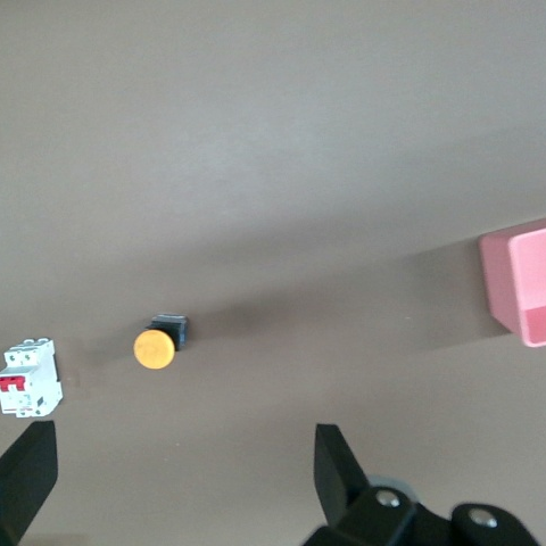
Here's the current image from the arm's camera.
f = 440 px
[request] Check whether the yellow button located at 154,349 lies right of the TCP.
[A] Yes
[B] No
[reply] B
[request] How far ahead of the fingertips is the yellow button located at 154,349, measured along the gripper's pointing direction?
[A] 26.0 cm
[B] 13.2 cm
[reply] A
